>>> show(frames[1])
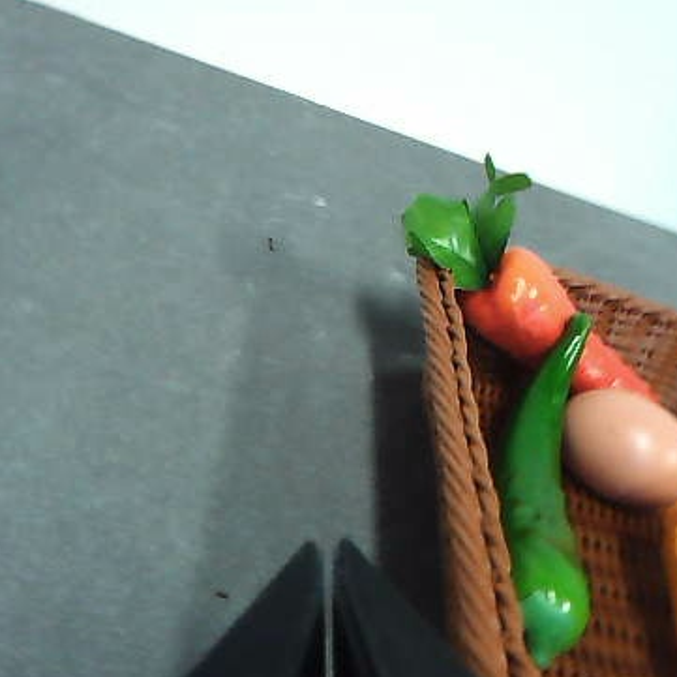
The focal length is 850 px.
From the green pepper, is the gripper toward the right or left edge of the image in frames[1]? left
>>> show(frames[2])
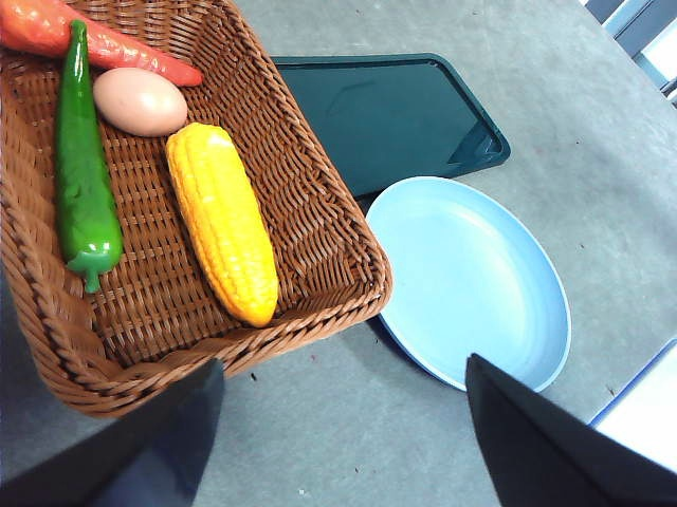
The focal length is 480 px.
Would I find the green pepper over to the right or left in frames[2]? left
